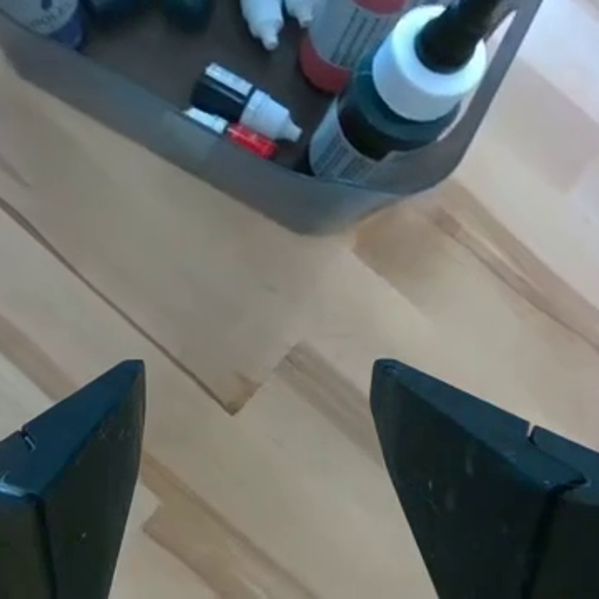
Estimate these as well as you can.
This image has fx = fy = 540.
<question>What lateral offset do the fingertips have to make up to be aligned with the bottle located at <225, 94> (inches)? Use signs: + is right.</question>
<answer>-0.3</answer>
<question>Give the along-axis distance from the fingertip plane to the bottle located at <225, 94>. Report lengths in inches.</question>
<answer>5.9</answer>
